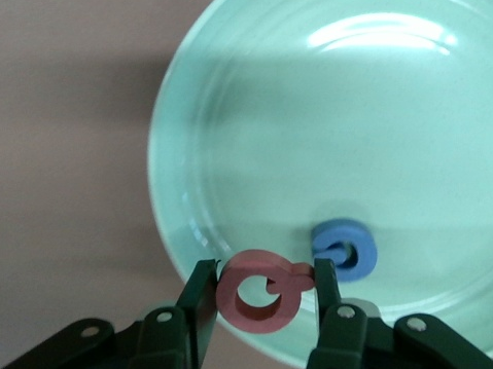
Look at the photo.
How wide do my fingers need to spread to hold the blue round letter?
1) 29.9 cm 2) 6.4 cm 3) 3.0 cm 4) 13.8 cm
3
Report the depth value at the blue round letter.
1) 18.8 cm 2) 3.9 cm 3) 8.6 cm
1
